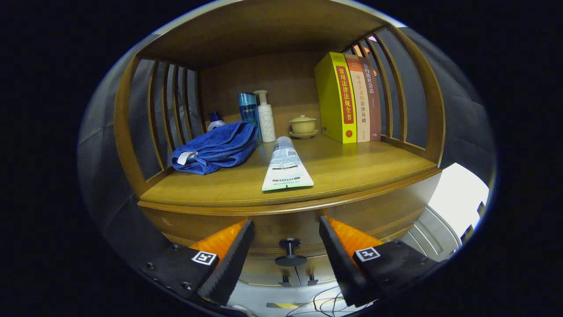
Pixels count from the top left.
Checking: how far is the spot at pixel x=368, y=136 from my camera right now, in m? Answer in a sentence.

The camera sees the spot at pixel x=368, y=136 at a depth of 0.324 m.

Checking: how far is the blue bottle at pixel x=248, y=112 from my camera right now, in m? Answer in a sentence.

The camera sees the blue bottle at pixel x=248, y=112 at a depth of 0.385 m.

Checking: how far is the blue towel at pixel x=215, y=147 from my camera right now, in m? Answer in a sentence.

The camera sees the blue towel at pixel x=215, y=147 at a depth of 0.248 m.

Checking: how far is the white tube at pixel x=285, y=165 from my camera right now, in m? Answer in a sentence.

The camera sees the white tube at pixel x=285, y=165 at a depth of 0.196 m.

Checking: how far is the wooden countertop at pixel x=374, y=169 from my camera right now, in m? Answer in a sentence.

The camera sees the wooden countertop at pixel x=374, y=169 at a depth of 0.185 m.

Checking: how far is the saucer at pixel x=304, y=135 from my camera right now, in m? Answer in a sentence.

The camera sees the saucer at pixel x=304, y=135 at a depth of 0.405 m.

